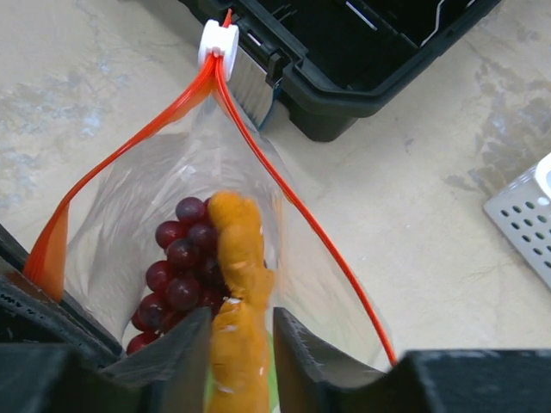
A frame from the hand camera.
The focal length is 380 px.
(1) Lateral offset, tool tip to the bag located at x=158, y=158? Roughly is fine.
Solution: Left: 8 cm
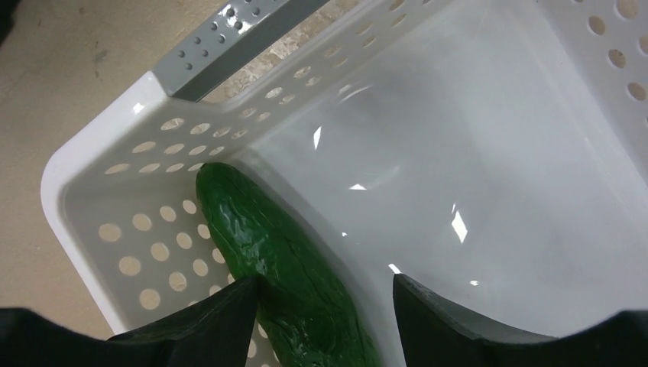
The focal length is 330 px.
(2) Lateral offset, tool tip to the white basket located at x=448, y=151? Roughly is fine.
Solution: Right: 6 cm
